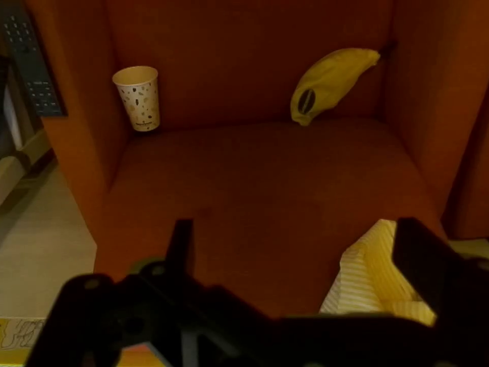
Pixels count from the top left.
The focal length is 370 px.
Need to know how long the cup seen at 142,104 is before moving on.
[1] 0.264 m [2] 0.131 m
2
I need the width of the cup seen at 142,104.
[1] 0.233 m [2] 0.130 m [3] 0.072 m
3
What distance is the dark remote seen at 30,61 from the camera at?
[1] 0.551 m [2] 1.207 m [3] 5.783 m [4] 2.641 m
1
